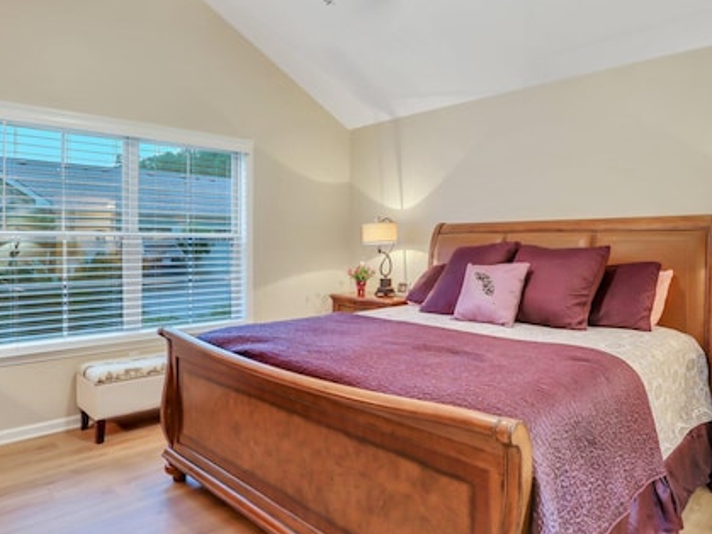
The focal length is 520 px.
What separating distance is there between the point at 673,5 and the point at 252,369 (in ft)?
9.63

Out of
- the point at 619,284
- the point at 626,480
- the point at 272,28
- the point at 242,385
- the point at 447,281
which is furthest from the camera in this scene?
the point at 272,28

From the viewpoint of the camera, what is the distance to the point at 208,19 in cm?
413

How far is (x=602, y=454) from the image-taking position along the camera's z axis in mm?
1688

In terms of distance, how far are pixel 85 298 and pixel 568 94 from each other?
145 inches

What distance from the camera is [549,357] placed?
6.69ft

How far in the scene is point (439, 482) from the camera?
1524 millimetres

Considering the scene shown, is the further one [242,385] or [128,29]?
[128,29]

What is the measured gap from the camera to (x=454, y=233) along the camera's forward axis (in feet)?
13.6

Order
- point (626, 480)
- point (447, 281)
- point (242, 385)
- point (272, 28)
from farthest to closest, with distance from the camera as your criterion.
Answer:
1. point (272, 28)
2. point (447, 281)
3. point (242, 385)
4. point (626, 480)

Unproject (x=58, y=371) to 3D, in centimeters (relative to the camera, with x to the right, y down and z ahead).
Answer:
(-197, 69, 362)

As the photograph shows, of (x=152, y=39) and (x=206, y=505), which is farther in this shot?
(x=152, y=39)

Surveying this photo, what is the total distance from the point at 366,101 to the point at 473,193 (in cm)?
137

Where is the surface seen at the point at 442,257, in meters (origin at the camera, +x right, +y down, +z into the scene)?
(0.71, -0.08, 4.17)

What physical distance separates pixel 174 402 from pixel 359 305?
6.20 feet

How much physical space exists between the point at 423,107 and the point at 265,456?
3.26m

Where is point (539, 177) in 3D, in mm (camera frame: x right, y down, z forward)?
(1353, -657, 3687)

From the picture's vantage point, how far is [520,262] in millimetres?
3150

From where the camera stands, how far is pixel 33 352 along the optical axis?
11.5ft

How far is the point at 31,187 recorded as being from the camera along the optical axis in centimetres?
347

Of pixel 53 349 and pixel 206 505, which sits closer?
pixel 206 505

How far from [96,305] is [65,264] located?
36cm

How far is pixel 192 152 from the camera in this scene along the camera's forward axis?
4.21m
